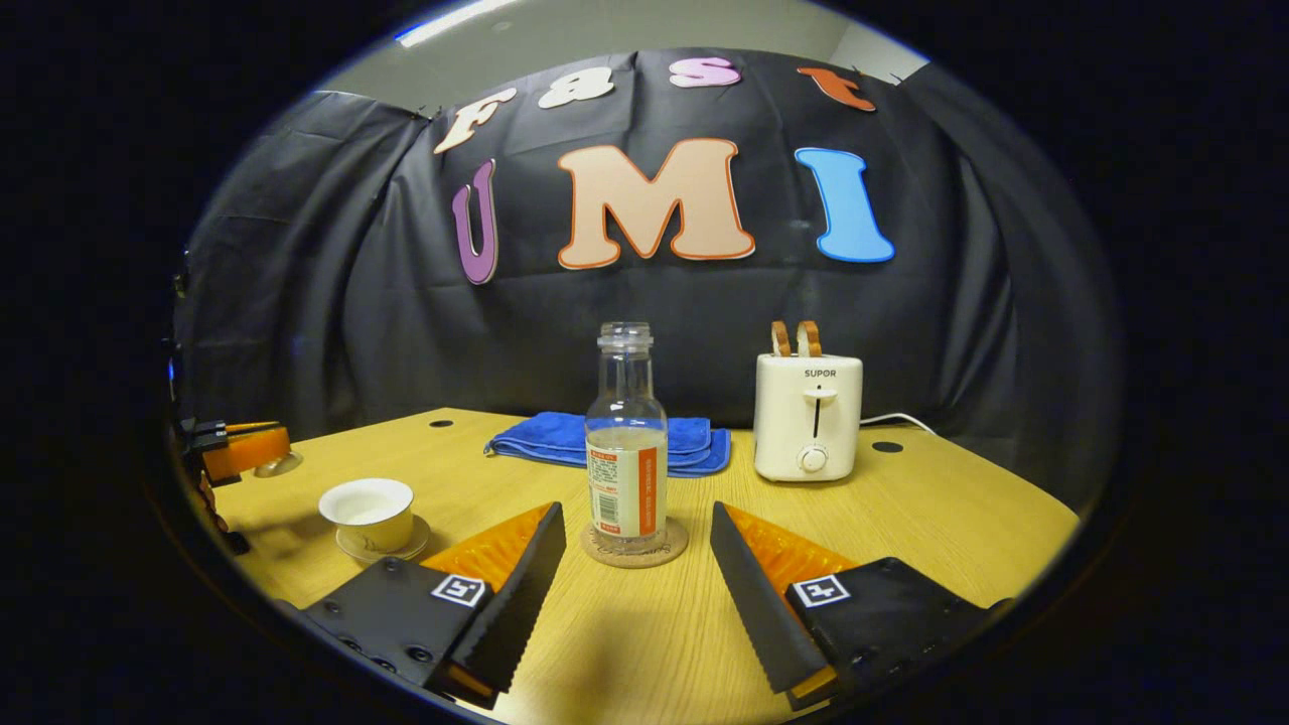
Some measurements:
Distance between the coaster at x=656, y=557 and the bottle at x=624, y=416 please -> 13.1 cm.
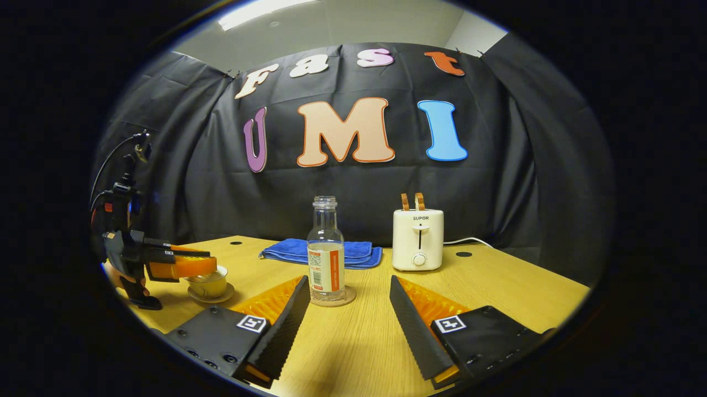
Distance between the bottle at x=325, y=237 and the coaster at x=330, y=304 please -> 12.8 cm.
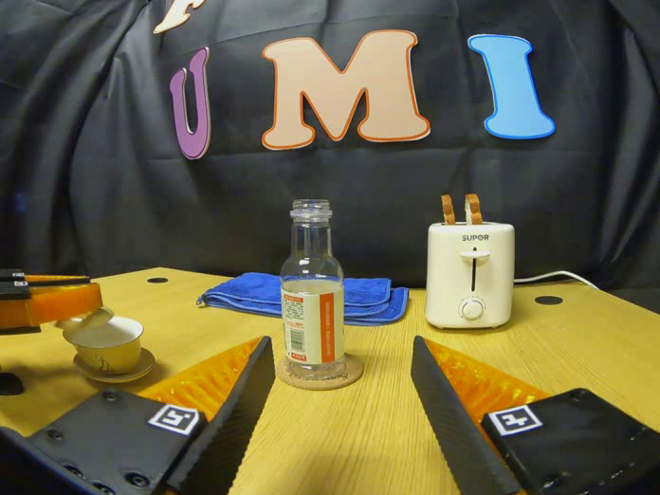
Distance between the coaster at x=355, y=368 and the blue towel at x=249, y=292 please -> 32.4 cm.
